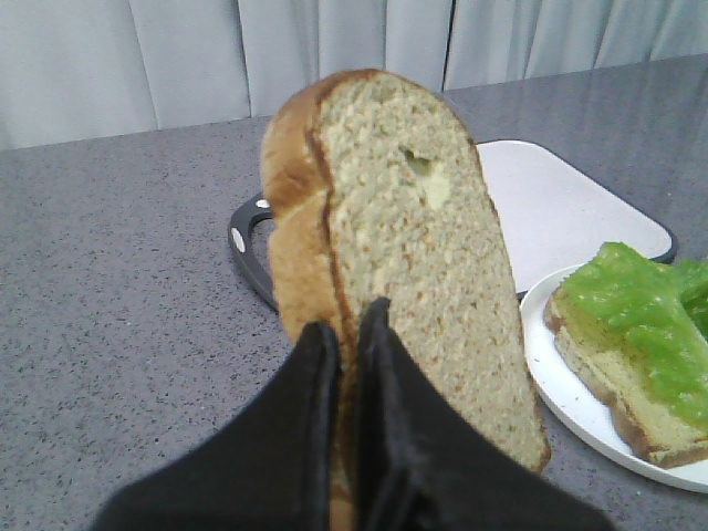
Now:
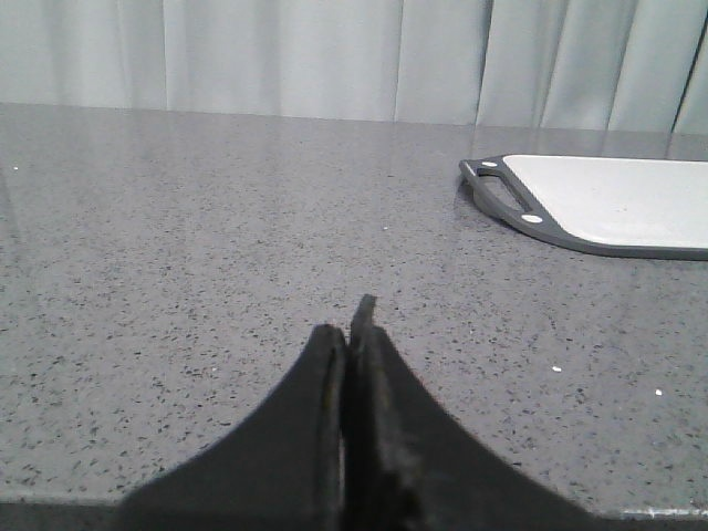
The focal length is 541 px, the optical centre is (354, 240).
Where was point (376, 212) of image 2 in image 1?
[137, 332]
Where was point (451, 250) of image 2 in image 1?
[224, 383]
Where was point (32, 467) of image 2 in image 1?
out of view
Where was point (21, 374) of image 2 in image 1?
out of view
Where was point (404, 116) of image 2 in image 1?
[169, 120]
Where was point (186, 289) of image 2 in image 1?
out of view
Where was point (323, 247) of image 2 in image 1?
[71, 428]
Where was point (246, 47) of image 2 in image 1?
out of view
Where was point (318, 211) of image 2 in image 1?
[63, 352]
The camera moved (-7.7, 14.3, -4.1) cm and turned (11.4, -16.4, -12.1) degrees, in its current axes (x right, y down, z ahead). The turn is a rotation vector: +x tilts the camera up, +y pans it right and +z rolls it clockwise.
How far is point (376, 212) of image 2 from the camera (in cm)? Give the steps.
Same point in image 1: (137, 332)
Lens distortion: small
Without the rotation = (137, 332) rotated by (-11.4, 16.4, 12.1) degrees = (271, 405)
Parallax in y = 405 − 212 = 193 px
Pixels from centre = 405 − 240 = 165 px
Depth = (focal length × move down − pixels from centre × move ahead) / parallax = (541 × 14.3 − 165 × (-4.1)) / 193 = (7736.3 − (-676.5)) / 193 = 8412.8 / 193 = 43.6 cm
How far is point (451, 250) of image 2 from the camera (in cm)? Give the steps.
Same point in image 1: (224, 383)
Lens distortion: small
Without the rotation = (224, 383) rotated by (-11.4, 16.4, 12.1) degrees = (338, 482)
Parallax in y = 482 − 250 = 232 px
Pixels from centre = 482 − 240 = 242 px
Depth = (focal length × move down − pixels from centre × move ahead) / parallax = (541 × 14.3 − 242 × (-4.1)) / 232 = (7736.3 − (-992.2)) / 232 = 8728.5 / 232 = 37.6 cm
